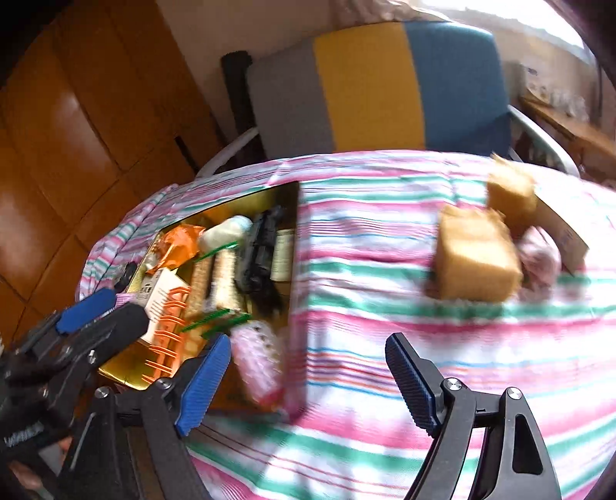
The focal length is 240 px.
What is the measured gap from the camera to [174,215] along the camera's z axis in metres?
0.516

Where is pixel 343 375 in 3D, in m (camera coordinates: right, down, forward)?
(0.029, 0.082, 0.172)

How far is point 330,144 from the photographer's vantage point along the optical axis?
0.904 meters

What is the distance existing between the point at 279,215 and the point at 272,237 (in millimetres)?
35

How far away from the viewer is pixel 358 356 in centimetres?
17.9

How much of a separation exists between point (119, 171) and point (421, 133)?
4.369ft

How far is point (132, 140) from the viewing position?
2.659 ft

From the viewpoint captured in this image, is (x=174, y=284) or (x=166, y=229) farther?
(x=166, y=229)

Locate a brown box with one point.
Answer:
(562, 227)

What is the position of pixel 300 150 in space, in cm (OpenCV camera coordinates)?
(-3.3, -54.2, 98.2)

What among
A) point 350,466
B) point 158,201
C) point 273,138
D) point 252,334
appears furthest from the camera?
point 273,138

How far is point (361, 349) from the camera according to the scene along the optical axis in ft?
0.603

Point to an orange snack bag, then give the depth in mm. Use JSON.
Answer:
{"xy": [177, 246], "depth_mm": 300}

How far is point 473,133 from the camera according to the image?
60.8cm

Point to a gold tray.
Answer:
[293, 200]

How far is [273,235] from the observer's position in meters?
0.251

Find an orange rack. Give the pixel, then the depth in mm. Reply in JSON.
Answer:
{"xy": [166, 335], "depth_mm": 210}

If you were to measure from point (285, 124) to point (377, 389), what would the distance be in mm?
1071

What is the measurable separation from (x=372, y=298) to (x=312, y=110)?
0.924 m

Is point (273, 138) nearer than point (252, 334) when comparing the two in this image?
No

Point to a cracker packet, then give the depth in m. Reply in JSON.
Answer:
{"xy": [216, 281], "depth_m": 0.224}

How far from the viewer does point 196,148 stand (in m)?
1.199
